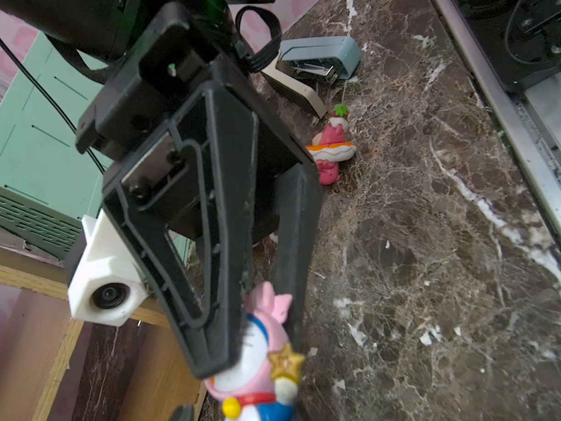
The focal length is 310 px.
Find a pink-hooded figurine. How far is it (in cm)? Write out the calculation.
Position in the image: (257, 388)
Edges: (221, 372), (298, 387)
Size in the image = sqrt((298 - 221)^2 + (387 - 372)^2) = 78 px
Physical size ≈ 2.1 cm
Depth = focal length * physical size / size in the image = 310 * 2.1 / 78 = 8.3 cm
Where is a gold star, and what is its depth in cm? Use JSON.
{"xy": [285, 359], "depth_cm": 8.5}
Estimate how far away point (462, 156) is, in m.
0.246
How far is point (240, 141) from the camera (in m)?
0.098
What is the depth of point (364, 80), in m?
0.349
